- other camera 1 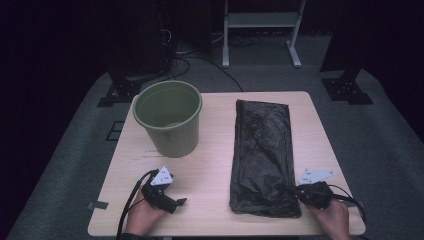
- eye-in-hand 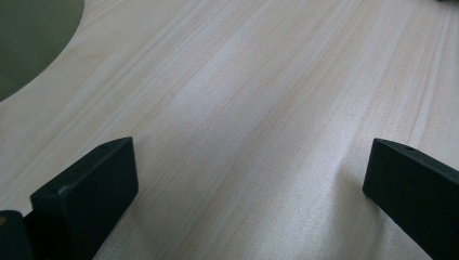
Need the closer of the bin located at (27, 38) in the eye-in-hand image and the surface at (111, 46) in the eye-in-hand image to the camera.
bin located at (27, 38) in the eye-in-hand image

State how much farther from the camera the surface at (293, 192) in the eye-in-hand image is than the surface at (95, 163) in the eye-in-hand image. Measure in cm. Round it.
3

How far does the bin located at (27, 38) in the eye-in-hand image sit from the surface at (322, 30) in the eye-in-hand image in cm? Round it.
15

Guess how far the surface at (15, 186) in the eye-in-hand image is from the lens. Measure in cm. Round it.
10

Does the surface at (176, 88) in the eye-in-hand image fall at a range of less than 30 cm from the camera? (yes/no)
Yes.

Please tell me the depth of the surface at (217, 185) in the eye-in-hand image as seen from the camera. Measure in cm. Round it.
10

